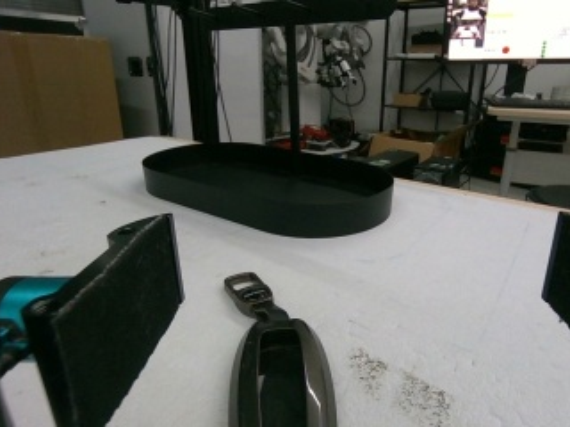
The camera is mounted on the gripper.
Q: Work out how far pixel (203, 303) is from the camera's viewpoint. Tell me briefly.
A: The photo places pixel (203, 303) at a depth of 234 mm.
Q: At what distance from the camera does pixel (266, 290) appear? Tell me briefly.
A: Pixel (266, 290) sits 232 mm from the camera.
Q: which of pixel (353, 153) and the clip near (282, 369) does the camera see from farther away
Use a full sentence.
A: Measured from the camera, the farther of pixel (353, 153) and the clip near (282, 369) is pixel (353, 153).
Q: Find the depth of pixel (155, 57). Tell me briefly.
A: The camera sees pixel (155, 57) at a depth of 1682 mm.
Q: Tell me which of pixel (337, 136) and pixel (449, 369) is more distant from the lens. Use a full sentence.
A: Of pixel (337, 136) and pixel (449, 369), the one sitting further away is pixel (337, 136).
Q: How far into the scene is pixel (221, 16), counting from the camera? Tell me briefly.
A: The distance from the camera to pixel (221, 16) is 442 mm.
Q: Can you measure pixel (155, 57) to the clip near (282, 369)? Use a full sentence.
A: The segment joining pixel (155, 57) and the clip near (282, 369) has a length of 1763 mm.
